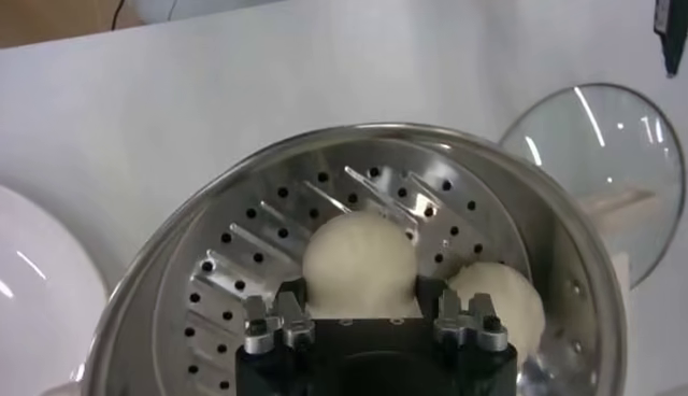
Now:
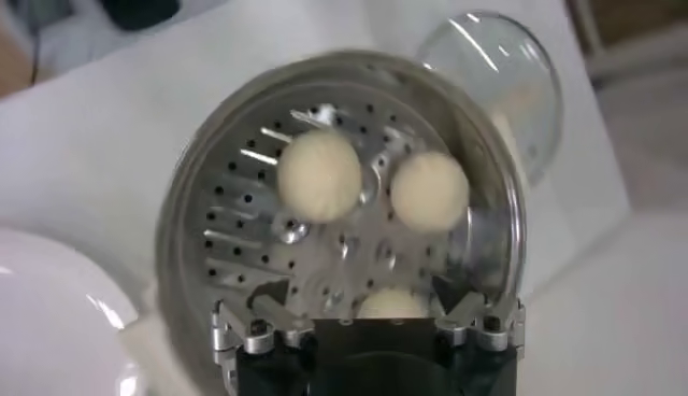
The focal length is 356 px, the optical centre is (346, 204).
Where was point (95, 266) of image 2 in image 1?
[83, 253]
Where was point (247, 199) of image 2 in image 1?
[257, 259]
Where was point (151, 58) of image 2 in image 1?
[212, 39]
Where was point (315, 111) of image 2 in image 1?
[376, 174]
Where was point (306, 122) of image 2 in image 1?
[361, 183]
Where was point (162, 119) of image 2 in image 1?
[204, 111]
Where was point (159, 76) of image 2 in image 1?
[215, 62]
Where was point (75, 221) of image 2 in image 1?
[80, 196]
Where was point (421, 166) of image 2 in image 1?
[490, 285]
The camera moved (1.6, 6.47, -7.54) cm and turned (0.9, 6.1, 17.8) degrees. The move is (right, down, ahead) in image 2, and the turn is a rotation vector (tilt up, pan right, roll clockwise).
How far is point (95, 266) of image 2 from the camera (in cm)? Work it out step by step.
In image 1: (83, 253)
Lens distortion: small
With the camera's turn undone = (83, 253) rotated by (-0.9, -6.1, -17.8) degrees = (51, 355)
Disparity in y = 355 - 266 = 89 px
Pixels from centre = 355 - 204 = 151 px
Depth = (focal length · move down - pixels from centre · move ahead) / disparity = (356 · 6.47 - 151 · (-7.54)) / 89 = (2303.32 - (-1138.54)) / 89 = 3441.86 / 89 = 38.7 cm
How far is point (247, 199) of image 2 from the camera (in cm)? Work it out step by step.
In image 1: (257, 259)
Lens distortion: small
With the camera's turn undone = (257, 259) rotated by (-0.9, -6.1, -17.8) degrees = (239, 298)
Disparity in y = 298 - 199 = 99 px
Pixels from centre = 298 - 204 = 94 px
Depth = (focal length · move down - pixels from centre · move ahead) / disparity = (356 · 6.47 - 94 · (-7.54)) / 99 = (2303.32 - (-708.76)) / 99 = 3012.08 / 99 = 30.4 cm
